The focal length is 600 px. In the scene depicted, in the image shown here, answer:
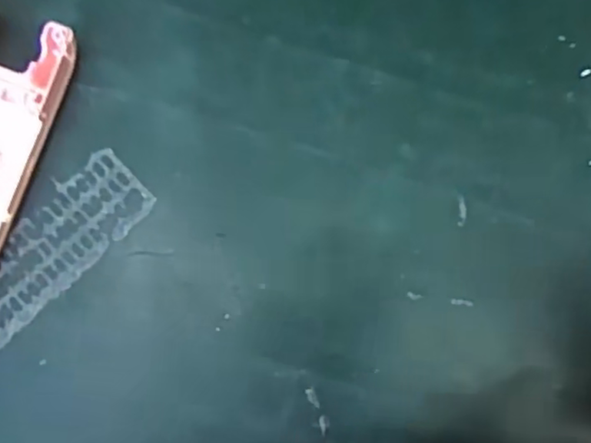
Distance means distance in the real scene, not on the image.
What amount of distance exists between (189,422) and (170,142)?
0.327ft

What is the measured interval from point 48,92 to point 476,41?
15.1cm

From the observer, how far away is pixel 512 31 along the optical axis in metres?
0.23

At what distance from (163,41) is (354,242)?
0.10 metres

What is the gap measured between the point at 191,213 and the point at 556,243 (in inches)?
5.16

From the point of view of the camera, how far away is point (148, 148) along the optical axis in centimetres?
22.0

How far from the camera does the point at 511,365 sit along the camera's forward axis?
207 mm

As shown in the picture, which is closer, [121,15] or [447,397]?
[447,397]

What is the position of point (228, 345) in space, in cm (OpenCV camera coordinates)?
(-2.4, 4.5, 20.9)

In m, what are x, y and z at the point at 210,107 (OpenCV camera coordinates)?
(-0.030, -0.039, 0.224)

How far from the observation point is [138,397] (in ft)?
0.68

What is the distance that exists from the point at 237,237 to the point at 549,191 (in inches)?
4.46

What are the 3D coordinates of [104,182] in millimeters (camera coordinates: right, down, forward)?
(-67, -12, 220)

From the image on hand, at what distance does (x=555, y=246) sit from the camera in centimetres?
21.4

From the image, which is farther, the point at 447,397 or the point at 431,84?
the point at 431,84

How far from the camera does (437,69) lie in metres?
0.23

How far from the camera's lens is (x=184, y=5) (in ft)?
0.76

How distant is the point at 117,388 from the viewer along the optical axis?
207 mm

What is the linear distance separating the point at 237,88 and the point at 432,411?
0.439ft

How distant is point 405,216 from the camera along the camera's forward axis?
8.52 inches
